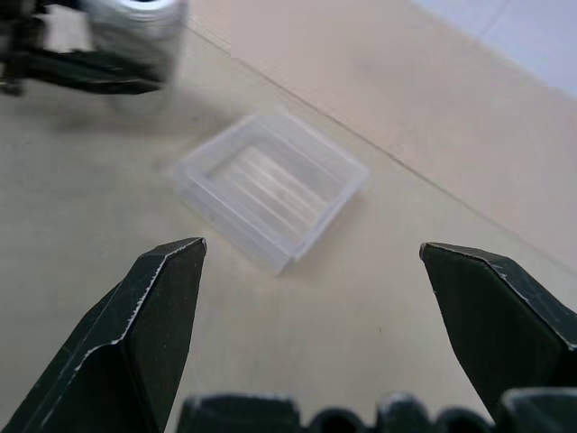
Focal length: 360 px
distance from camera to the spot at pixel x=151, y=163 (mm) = 247
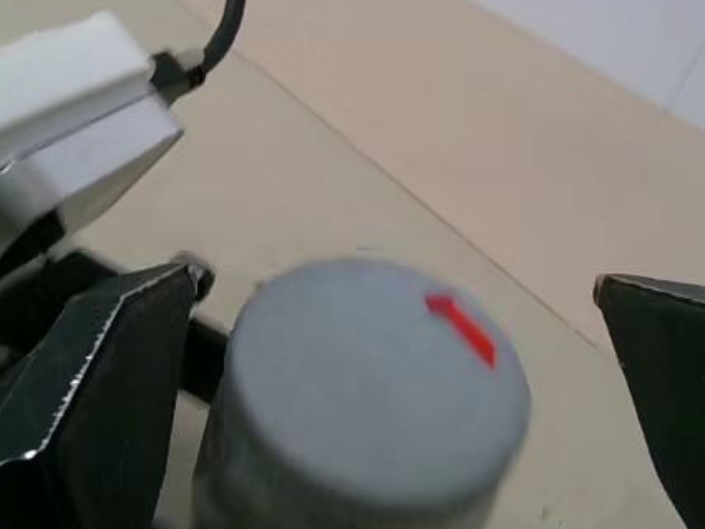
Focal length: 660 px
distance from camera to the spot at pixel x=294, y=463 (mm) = 101
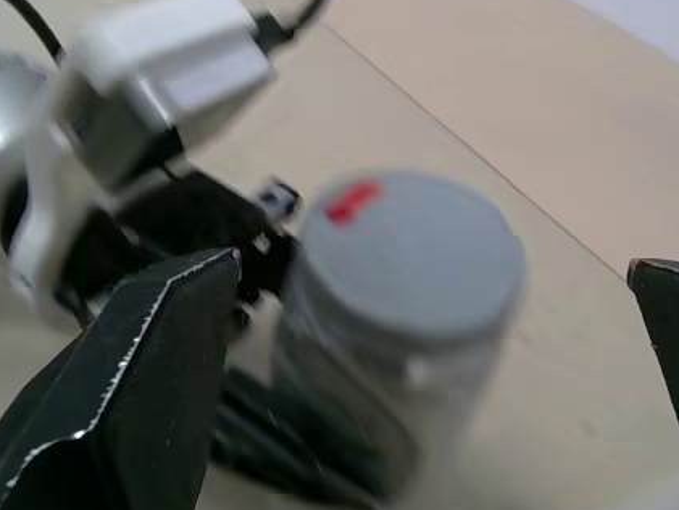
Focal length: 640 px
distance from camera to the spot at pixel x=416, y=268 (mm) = 143
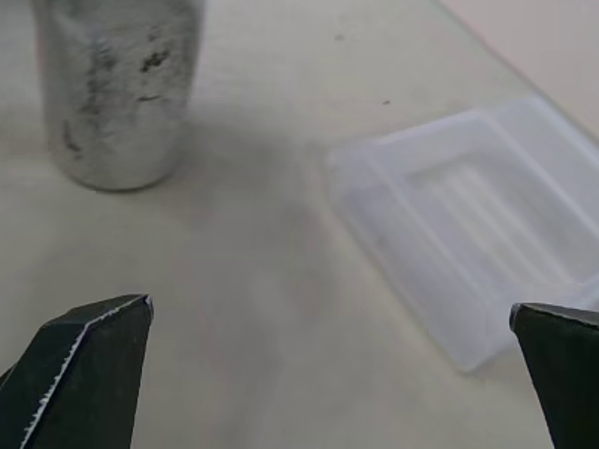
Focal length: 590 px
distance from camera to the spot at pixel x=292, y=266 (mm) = 221
